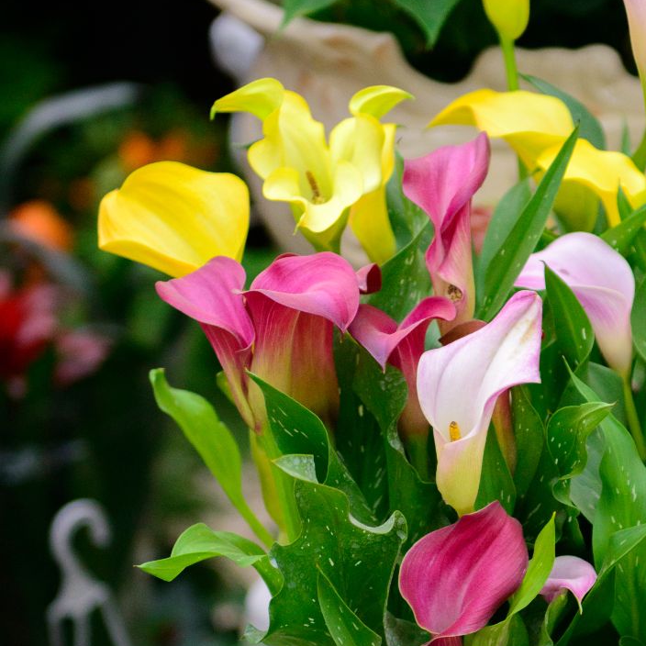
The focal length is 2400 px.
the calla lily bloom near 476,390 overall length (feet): 0.3
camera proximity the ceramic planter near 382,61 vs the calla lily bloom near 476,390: calla lily bloom
